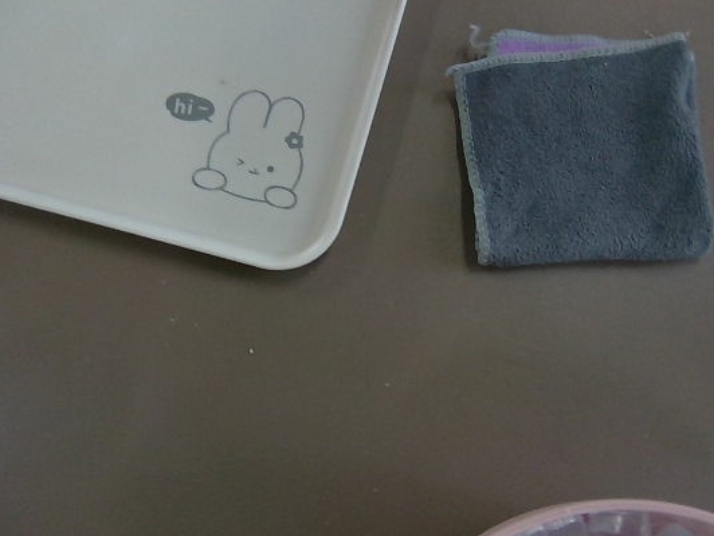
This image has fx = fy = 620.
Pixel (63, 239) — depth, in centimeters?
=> approx. 35.0 cm
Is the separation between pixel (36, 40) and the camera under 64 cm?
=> yes
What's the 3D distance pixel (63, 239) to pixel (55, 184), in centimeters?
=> approx. 3.2 cm
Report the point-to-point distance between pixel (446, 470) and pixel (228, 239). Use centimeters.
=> approx. 16.9 cm
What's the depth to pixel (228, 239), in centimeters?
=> approx. 34.3 cm
